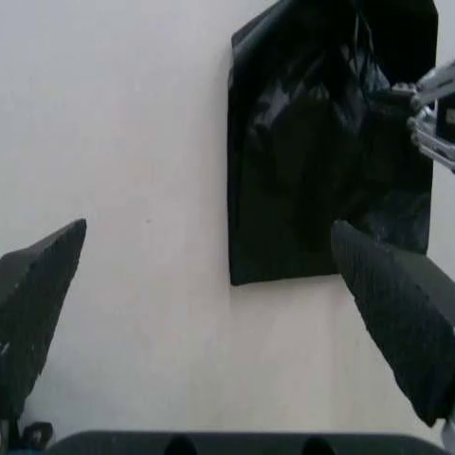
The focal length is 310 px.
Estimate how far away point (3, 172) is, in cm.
49.2
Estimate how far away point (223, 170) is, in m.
0.51
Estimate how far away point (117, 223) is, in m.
0.52
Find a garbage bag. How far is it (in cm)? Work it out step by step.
Position in the image: (322, 152)
Opposite edges: (227, 142), (409, 142)
Apparent size = 409 - 227 = 182 px
True size ~ 28.6 cm
Distance = focal length * true size / apparent size = 310 * 28.6 / 182 = 48.7 cm
